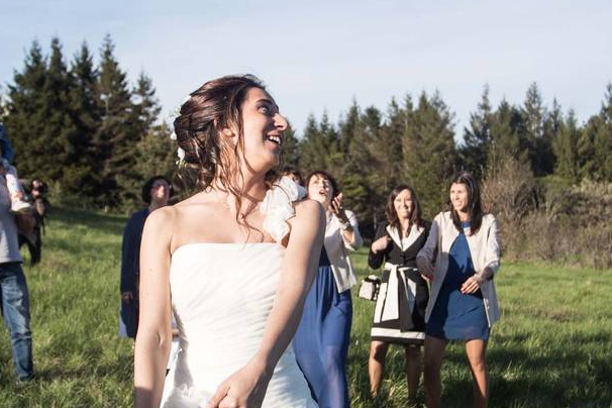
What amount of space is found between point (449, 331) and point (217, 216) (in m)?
4.43

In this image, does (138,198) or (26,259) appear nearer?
(26,259)

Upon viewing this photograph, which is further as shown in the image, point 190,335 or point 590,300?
point 590,300

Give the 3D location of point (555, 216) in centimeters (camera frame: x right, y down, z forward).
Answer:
(1182, 60, 3780)

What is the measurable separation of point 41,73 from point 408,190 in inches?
2284

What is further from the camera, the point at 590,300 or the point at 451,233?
the point at 590,300

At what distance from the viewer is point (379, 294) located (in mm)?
7343

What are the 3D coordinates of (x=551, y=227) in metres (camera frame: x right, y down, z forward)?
(10.83, 1.05, 35.22)

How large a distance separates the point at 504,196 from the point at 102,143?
33963 millimetres

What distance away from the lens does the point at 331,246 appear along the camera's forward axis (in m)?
6.64

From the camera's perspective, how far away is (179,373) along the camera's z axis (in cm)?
245

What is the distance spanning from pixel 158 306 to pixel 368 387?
5.40 meters

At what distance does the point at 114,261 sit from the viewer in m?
16.3

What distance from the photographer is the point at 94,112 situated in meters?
64.1

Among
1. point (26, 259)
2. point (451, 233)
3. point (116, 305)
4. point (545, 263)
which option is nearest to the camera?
point (451, 233)

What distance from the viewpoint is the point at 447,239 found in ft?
22.7

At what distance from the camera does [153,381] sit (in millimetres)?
2266

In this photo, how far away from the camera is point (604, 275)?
26.4 m

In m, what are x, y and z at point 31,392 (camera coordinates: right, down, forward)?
(-2.13, 1.46, 6.14)

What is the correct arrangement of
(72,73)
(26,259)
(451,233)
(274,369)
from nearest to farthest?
(274,369) → (451,233) → (26,259) → (72,73)

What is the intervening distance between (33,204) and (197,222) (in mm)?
5260

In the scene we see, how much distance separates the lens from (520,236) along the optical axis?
117ft

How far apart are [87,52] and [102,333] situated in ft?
207
